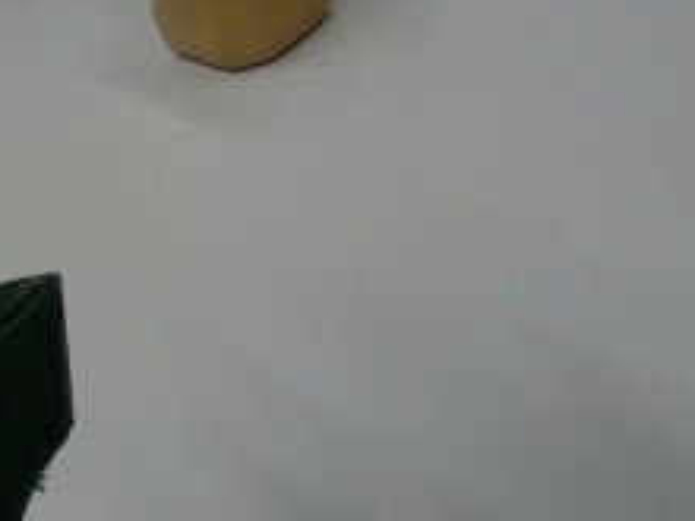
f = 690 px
camera-to-spot at pixel (586,269) distance:
207 mm
the spot at pixel (646,1) distance to camera:
302 mm
the spot at pixel (582,219) depth value:
221 mm
closer to camera (the spot at pixel (20,105) vs the spot at pixel (484,254)):
the spot at pixel (484,254)
camera-nearest of the spot at pixel (162,282) and the spot at pixel (304,74):
the spot at pixel (162,282)
3D distance between the spot at pixel (304,74) and the spot at pixel (20,105):
140 mm
